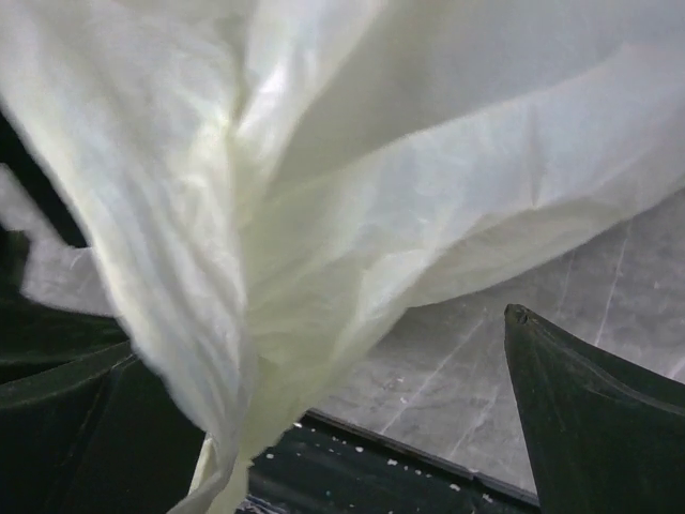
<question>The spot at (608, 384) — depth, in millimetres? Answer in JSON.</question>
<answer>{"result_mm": 79}</answer>
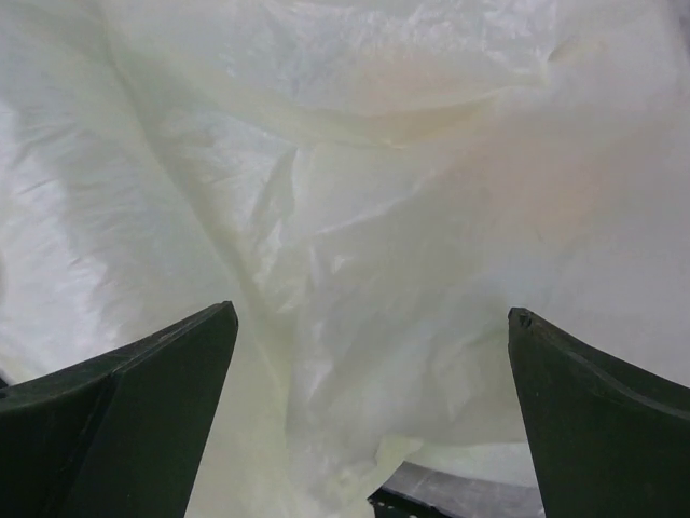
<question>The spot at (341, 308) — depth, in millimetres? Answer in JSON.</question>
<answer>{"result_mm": 221}</answer>
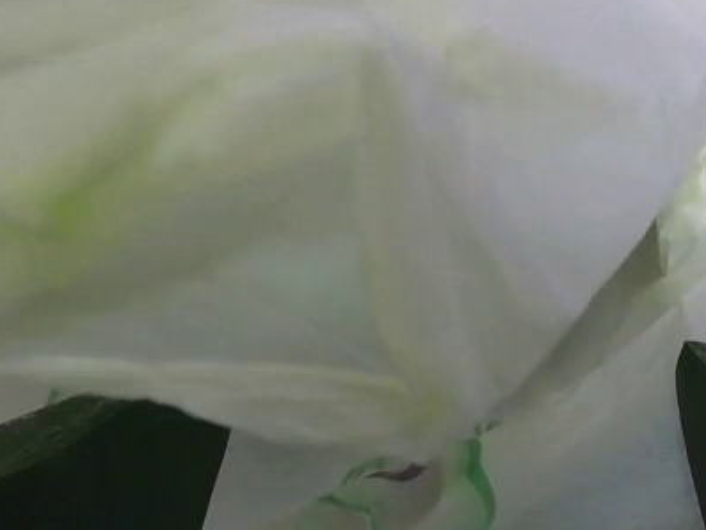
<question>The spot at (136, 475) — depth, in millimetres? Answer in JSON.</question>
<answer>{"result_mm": 114}</answer>
